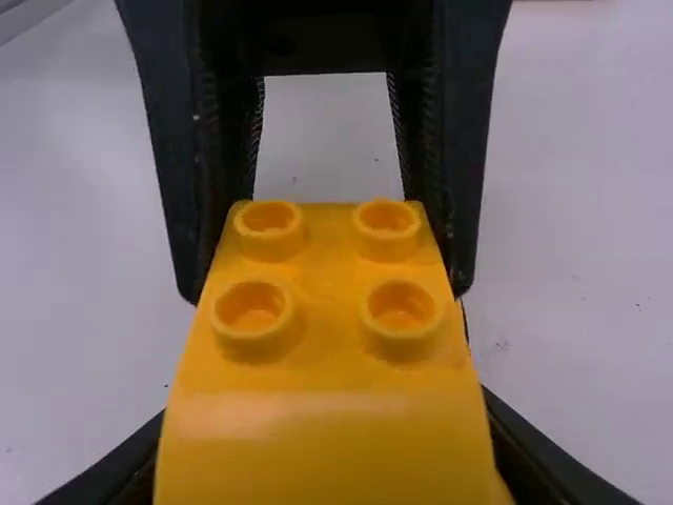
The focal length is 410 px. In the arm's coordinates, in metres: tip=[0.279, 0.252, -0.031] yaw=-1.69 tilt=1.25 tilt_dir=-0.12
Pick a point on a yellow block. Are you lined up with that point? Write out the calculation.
Yellow block: at (325, 369)
Where the gripper would land if lowered vertically: (340, 408)
Error right in the image ≈ -0.001 m
Error up in the image ≈ -0.013 m, ignoring height (the point only appears above the landing spot because of the viewpoint)
Image right, in the arm's axes = (cos(yaw), sin(yaw)) = (cos(-1.69), sin(-1.69)) = (-0.119, -0.993)
Image up, in the arm's axes = (-sin(yaw), cos(yaw)) = (0.993, -0.119)
Move = error right × image right + error up × image up = -0.001 × (-0.119, -0.993) + (-0.013) × (0.993, -0.119) = (-0.013, 0.003) m
Target = tip + move = (0.279, 0.252) + (-0.013, 0.003) = (0.266, 0.255) m
Distance to move = √((-0.013)² + 0.003²) = 0.013 m
Lined up (within 0.02 m)? 0.013 < 0.02, so yes
